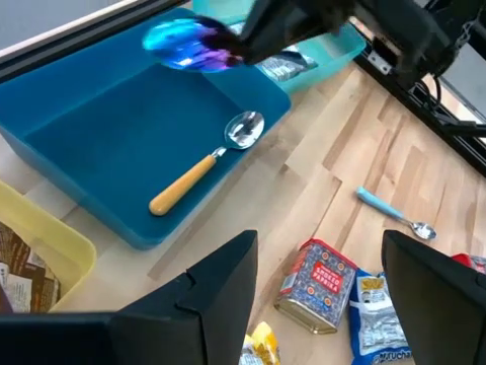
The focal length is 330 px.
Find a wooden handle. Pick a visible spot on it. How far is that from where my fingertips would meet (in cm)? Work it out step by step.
Where the fingertips would meet: pixel (323, 243), depth ≈ 11.0 cm
Wooden handle: pixel (201, 165), depth ≈ 38.3 cm
Ahead = object depth − fingertip depth = 38.3 − 11.0 = 27.3 cm
Right of the fingertips ≈ -11.7 cm
Down from the fingertips ≈ -4.2 cm
Distance = √(ahead² + right² + down²) = √(27.3² + (-11.7)² + (-4.2)²) = 30.0 cm
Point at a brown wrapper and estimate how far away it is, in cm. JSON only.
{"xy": [3, 261], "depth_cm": 19.9}
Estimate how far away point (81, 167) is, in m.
0.33
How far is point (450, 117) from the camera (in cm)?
68.4
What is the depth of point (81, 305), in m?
0.28
